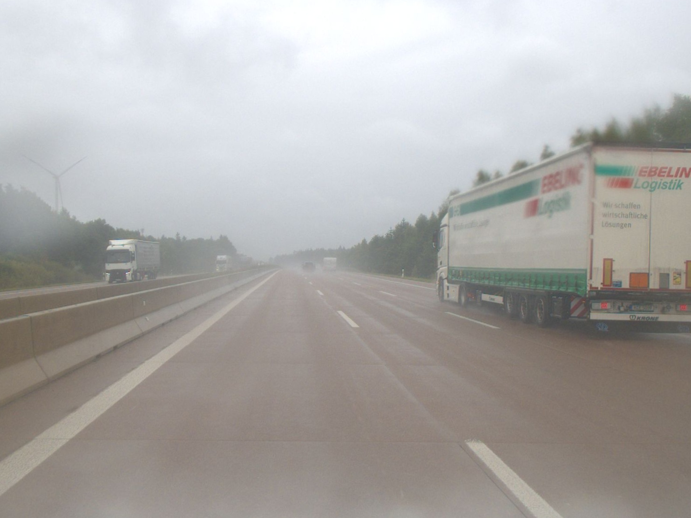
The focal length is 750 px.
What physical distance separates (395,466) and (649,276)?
8.84 m

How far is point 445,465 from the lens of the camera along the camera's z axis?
5742mm

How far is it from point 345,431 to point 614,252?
9630 millimetres

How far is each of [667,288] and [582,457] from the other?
9.95m

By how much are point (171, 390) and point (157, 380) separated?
0.92m

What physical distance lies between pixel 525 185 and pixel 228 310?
9850 mm

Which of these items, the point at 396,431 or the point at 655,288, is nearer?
the point at 396,431

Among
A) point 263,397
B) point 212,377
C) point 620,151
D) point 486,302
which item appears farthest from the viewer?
point 486,302

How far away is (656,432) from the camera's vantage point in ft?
23.2

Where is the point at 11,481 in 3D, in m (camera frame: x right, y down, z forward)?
(-2.34, 1.48, 5.18)

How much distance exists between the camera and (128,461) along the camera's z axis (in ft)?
19.3

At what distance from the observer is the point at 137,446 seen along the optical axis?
20.7ft

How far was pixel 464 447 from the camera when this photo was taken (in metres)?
6.36

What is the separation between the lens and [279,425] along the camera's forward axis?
7.07 meters

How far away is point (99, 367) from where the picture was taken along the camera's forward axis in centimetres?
1073

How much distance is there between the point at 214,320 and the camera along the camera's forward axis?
1934 cm

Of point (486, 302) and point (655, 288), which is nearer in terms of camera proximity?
point (655, 288)

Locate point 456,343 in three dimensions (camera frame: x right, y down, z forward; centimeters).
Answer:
(212, 155, 1452)

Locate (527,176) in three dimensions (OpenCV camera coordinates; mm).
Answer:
(4870, -2105, 20404)

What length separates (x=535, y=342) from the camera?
15763 millimetres

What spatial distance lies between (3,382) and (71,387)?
1.28 metres

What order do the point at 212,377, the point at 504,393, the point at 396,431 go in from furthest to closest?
the point at 212,377 → the point at 504,393 → the point at 396,431

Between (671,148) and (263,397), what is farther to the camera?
(671,148)
